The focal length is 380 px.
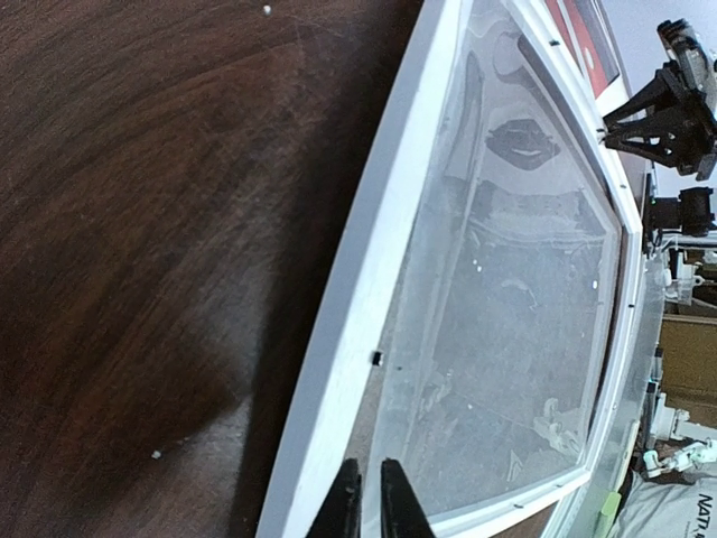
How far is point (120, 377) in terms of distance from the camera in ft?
0.271

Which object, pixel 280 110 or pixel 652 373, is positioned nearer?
pixel 280 110

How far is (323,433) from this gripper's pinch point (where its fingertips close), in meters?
0.022

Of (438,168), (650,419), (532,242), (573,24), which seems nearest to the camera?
(438,168)

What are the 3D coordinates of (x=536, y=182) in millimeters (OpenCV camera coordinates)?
(109, -63, 223)

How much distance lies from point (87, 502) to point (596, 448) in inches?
18.61

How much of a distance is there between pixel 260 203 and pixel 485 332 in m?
0.134

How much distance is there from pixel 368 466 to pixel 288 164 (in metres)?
0.118

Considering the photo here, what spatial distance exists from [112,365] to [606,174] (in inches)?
16.01

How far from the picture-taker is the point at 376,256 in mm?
115

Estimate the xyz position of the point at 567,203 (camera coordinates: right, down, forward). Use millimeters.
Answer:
(155, -60, 262)

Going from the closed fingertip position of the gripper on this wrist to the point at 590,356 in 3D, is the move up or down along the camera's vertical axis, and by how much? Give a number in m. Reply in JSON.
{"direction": "down", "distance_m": 0.024}

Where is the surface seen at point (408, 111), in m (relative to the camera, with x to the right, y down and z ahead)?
(0.014, -0.057, 0.120)

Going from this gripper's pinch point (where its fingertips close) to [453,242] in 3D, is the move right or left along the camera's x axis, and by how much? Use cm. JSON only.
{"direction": "right", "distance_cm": 3.7}

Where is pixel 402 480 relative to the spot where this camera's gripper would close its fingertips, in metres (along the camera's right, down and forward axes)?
(0.007, -0.006, -0.013)

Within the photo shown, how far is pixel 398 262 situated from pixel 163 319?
7.3cm

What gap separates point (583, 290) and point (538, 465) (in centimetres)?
15.6

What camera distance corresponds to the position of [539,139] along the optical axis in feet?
0.744

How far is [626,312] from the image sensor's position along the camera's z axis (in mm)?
385

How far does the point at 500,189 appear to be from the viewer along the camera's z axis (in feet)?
0.629

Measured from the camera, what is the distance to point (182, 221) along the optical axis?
0.093m

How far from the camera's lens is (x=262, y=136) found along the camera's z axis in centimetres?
10.6

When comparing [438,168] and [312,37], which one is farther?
[438,168]

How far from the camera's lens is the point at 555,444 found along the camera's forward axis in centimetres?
28.6

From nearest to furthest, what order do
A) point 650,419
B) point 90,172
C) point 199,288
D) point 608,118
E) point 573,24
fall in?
point 90,172 < point 199,288 < point 608,118 < point 573,24 < point 650,419

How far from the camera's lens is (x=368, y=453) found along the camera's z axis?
14.0cm
